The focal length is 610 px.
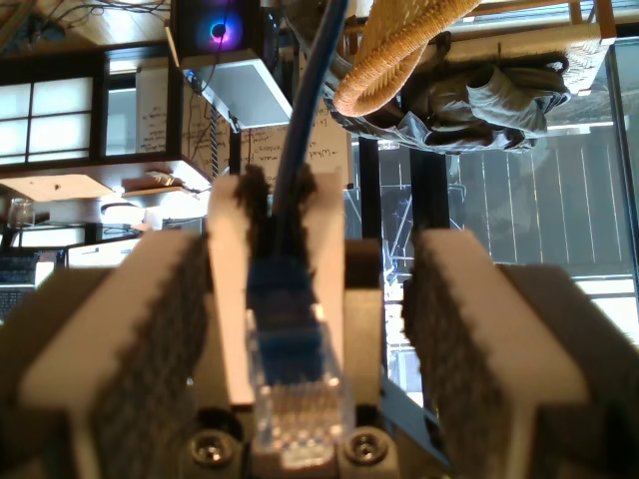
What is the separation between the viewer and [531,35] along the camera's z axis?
1661 millimetres

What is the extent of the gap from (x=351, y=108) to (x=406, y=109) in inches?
20.92

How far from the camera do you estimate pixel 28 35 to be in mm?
2077

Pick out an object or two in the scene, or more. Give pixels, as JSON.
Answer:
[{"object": "plug", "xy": [295, 389]}]

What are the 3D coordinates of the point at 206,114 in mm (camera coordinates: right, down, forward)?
(-360, -420, 1980)

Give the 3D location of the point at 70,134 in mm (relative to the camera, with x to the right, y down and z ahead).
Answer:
(-876, -388, 2178)

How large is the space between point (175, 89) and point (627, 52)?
1949 millimetres

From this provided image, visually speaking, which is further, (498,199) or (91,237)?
(498,199)

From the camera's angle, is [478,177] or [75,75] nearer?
[75,75]

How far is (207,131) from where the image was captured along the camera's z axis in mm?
2004

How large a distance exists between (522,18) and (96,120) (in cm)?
145.1

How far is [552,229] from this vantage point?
289.9cm

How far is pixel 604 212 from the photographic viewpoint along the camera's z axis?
288.9 centimetres

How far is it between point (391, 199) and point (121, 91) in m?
1.13

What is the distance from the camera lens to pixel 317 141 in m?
2.11

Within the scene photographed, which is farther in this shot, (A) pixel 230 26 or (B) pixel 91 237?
(B) pixel 91 237

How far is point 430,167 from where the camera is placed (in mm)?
2315

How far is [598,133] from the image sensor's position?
9.667 feet
